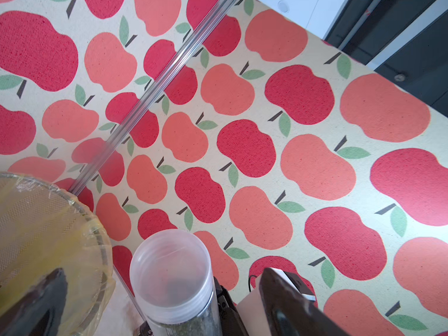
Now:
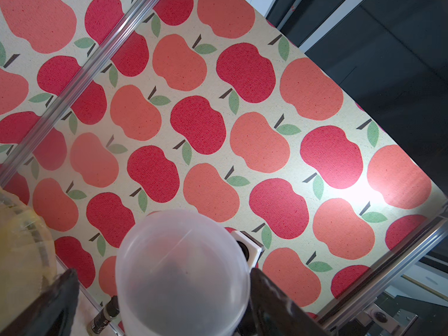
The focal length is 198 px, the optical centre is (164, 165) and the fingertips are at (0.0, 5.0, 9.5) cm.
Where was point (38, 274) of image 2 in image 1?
[99, 270]
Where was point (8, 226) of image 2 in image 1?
[81, 229]
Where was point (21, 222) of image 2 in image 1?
[90, 227]
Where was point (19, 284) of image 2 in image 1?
[86, 276]
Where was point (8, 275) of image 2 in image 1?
[79, 268]
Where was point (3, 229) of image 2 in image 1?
[77, 232]
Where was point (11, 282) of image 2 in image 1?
[81, 273]
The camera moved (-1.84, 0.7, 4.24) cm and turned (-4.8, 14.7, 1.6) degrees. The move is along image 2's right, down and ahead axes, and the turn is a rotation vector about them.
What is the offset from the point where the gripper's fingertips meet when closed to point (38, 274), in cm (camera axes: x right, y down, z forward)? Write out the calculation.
Same point in image 1: (99, 270)
Lens distortion: small, but non-square pixels can throw off triangulation
Depth by eye ≈ 23.4 cm
Right of the camera ≈ -14.9 cm
Down from the camera ≈ 12.1 cm
Offset = (right, down, depth) - fingertips = (-14.9, 12.1, 23.4) - (0.0, 5.0, 9.5) = (-14.9, 7.1, 13.9) cm
Would closing now pinch that exact spot? no
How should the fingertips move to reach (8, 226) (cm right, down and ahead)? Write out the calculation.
Same point in image 1: (81, 229)
Lens distortion: small
Without the rotation = (81, 229) rotated by (4.8, -14.7, -1.6) degrees = (18, 223)
Shift in x = 18 - 8 = 10 px
Pixels from centre = 18 - 164 = -146 px
Depth = (focal length * move right - pixels from centre * move ahead) / shift = (198 * (-1.84) - (-146) * 4.24) / 10 = (-364.32 - (-619.04)) / 10 = 254.72 / 10 = 25.5 cm
Right of the camera ≈ -20.1 cm
Down from the camera ≈ 7.4 cm
Offset = (right, down, depth) - fingertips = (-20.1, 7.4, 25.5) - (0.0, 5.0, 9.5) = (-20.1, 2.4, 16.0) cm
Would closing now pinch that exact spot? no
